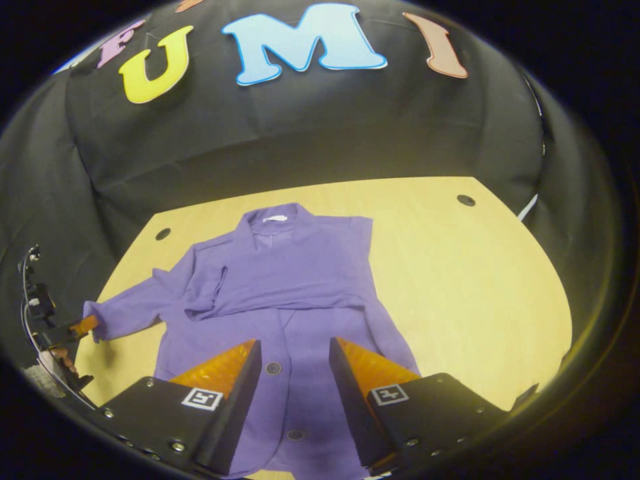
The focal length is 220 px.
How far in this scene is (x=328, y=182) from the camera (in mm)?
573

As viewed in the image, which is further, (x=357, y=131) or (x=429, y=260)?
(x=357, y=131)

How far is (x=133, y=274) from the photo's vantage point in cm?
37.3

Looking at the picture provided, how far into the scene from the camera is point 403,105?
401 millimetres

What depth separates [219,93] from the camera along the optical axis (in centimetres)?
36.3

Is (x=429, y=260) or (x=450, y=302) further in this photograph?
(x=429, y=260)

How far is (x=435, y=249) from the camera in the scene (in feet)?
1.165

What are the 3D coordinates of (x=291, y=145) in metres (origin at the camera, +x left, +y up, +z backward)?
(0.064, 0.270, -0.483)

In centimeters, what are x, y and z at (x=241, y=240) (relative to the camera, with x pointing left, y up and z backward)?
(15.9, 0.0, -41.2)

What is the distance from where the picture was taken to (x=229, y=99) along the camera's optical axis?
37.8cm

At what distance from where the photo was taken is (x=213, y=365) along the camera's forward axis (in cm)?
9.1

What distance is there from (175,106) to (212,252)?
0.475 m

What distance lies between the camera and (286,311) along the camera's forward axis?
0.915ft

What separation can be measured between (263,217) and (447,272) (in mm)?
389

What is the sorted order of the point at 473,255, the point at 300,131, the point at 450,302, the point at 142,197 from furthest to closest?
the point at 142,197, the point at 300,131, the point at 473,255, the point at 450,302

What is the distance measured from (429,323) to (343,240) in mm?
206

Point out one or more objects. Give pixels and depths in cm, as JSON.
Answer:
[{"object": "table", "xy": [465, 280], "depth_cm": 29.3}]

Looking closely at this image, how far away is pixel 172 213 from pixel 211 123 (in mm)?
360
